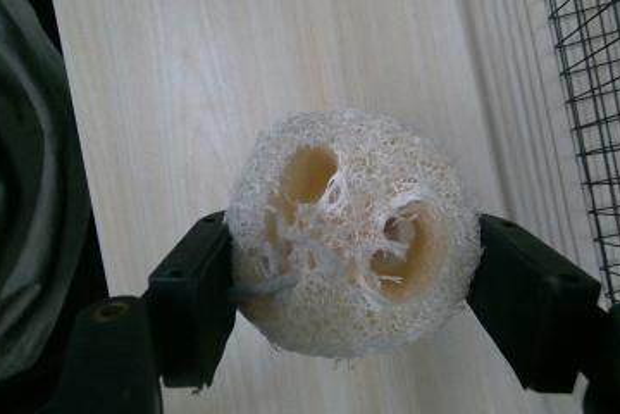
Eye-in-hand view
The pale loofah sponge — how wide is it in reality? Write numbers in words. five centimetres
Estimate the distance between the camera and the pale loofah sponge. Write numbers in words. seven centimetres
